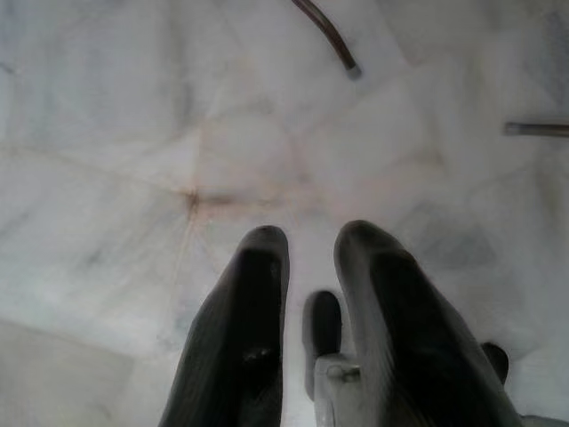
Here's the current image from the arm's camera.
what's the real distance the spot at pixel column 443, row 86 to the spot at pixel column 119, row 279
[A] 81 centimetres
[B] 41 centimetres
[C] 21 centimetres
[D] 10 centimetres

A

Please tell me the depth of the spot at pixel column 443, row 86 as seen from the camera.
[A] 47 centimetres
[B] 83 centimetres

B

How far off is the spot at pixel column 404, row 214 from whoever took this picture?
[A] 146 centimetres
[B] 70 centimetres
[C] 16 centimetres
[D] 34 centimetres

B

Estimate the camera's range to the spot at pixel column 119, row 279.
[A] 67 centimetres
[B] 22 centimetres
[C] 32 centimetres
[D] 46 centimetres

A

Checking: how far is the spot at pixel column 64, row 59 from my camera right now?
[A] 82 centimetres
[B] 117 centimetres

A

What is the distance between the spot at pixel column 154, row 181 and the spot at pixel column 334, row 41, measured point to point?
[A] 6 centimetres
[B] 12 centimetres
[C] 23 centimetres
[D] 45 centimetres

D

